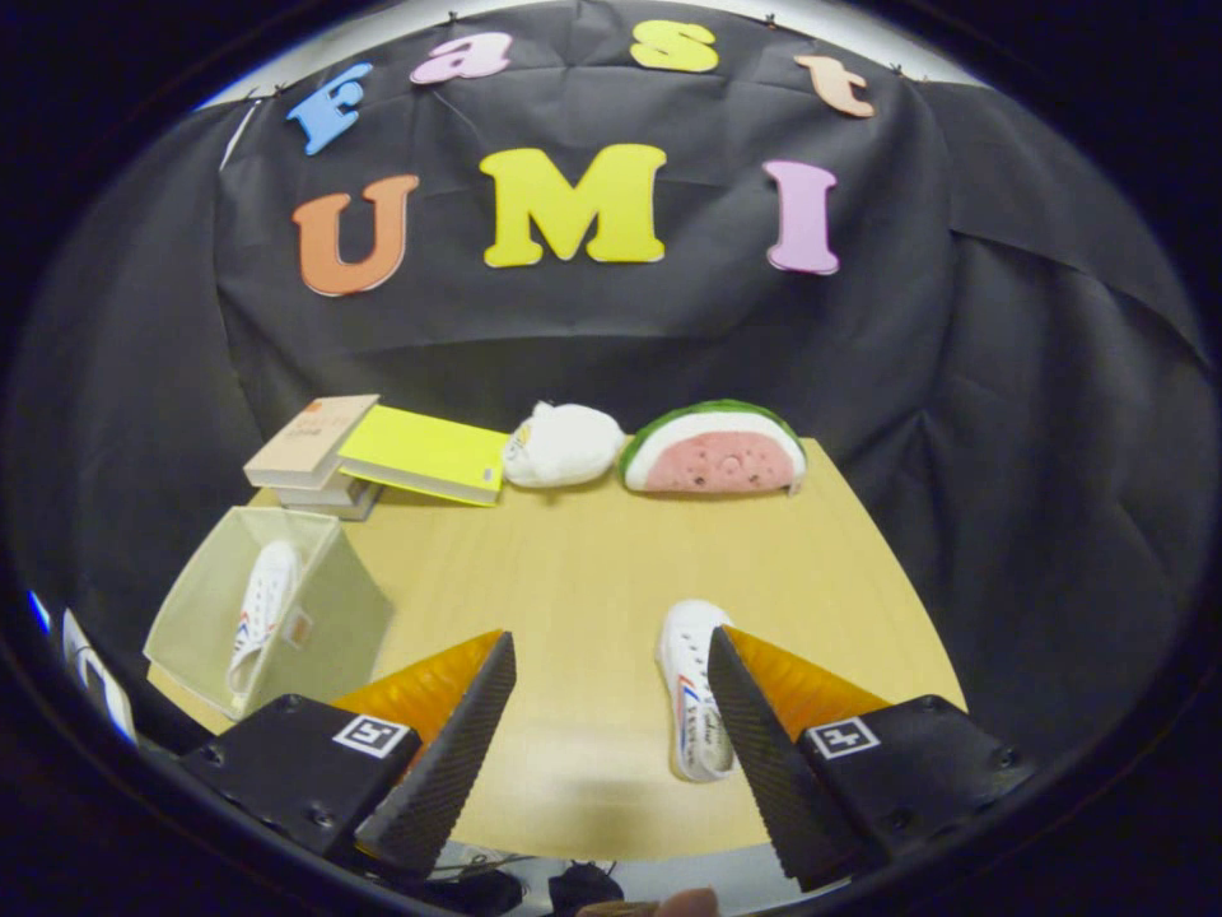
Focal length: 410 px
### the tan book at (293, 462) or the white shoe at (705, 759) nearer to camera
the white shoe

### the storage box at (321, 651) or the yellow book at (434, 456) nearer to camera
the storage box

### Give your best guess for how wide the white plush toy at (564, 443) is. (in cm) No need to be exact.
around 18 cm

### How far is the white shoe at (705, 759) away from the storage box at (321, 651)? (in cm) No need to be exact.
around 36 cm

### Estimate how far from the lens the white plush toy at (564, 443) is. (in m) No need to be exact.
around 0.60 m

